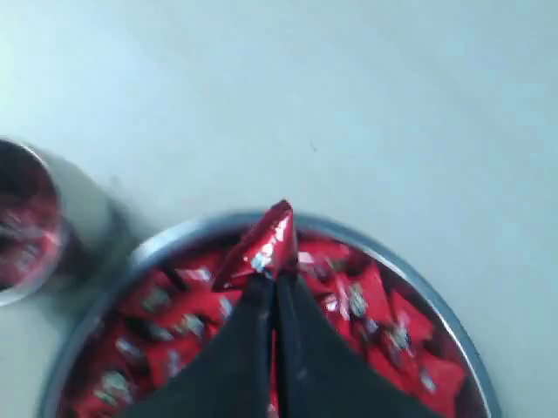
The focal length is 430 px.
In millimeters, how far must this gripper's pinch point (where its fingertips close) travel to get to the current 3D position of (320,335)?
37

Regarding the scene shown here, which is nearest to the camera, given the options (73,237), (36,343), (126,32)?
(73,237)

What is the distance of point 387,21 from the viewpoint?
0.29 m

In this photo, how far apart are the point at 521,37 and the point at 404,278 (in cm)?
19.8

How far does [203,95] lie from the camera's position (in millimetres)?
271

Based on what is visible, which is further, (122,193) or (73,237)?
(122,193)

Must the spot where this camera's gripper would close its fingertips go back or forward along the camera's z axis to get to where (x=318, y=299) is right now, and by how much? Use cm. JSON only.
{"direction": "forward", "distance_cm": 10.9}

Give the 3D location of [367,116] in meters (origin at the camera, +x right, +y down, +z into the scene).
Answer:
(0.058, -0.049, 0.281)

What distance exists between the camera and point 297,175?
271 mm

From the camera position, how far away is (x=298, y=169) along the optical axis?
271 millimetres

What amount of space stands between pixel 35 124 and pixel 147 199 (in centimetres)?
8.0

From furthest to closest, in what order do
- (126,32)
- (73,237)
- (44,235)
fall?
(126,32) → (44,235) → (73,237)

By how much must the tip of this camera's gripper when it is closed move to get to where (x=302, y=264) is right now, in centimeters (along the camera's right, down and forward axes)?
(1.4, 0.8, 11.3)

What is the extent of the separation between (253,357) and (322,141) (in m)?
0.21

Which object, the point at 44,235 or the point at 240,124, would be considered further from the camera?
the point at 240,124

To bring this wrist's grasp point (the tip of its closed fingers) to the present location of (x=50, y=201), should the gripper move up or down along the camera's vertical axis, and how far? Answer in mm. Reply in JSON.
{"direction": "up", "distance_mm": 26}

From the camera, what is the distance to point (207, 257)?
23.7cm

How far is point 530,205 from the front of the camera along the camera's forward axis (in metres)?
0.28

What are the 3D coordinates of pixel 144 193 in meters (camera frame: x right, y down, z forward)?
(-0.081, 0.002, 0.260)

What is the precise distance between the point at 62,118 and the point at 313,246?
0.17 meters

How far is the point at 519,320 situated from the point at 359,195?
124 mm

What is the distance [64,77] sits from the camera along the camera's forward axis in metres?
0.26

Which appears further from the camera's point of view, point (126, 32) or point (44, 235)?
point (126, 32)

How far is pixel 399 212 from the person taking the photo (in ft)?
0.90

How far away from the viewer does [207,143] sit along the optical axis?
268 millimetres

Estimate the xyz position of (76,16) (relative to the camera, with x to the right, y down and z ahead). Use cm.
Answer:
(-12.4, -10.8, 26.7)

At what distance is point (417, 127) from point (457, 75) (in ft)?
0.16
